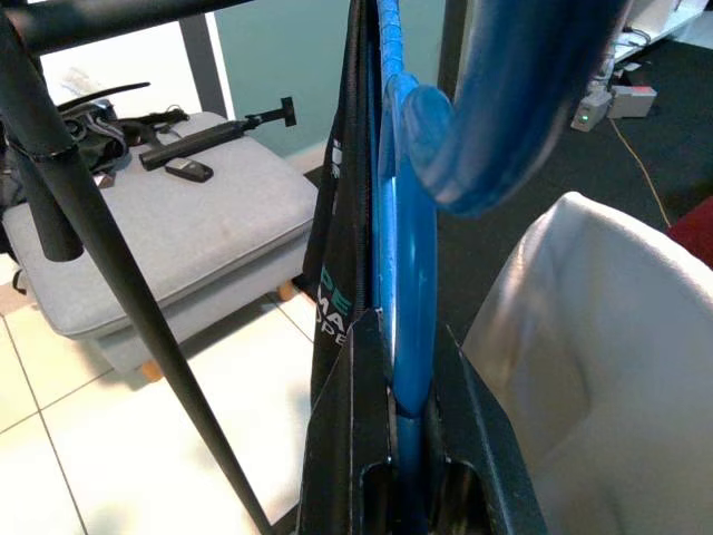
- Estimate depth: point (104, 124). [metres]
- 0.923 m
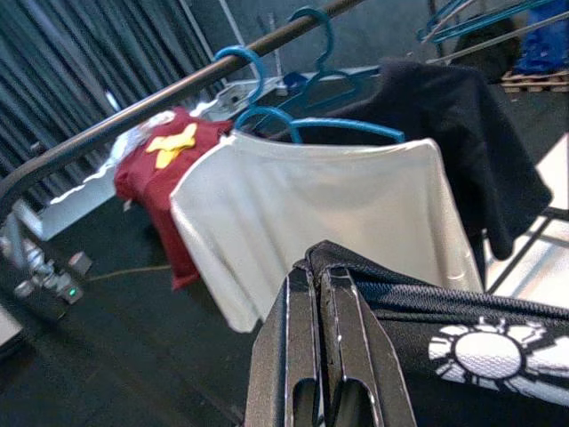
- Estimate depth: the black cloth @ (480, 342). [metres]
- 0.107 m
